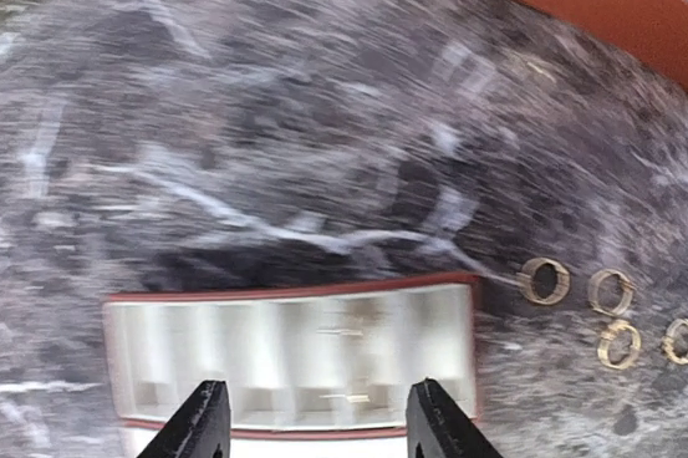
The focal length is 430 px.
1. In the photo, does the beige slotted tray located at 292,296 appear to the left of the hand?
Yes
2. I want to know how far the beige slotted tray located at 292,296 is from the camera.
16.6 centimetres
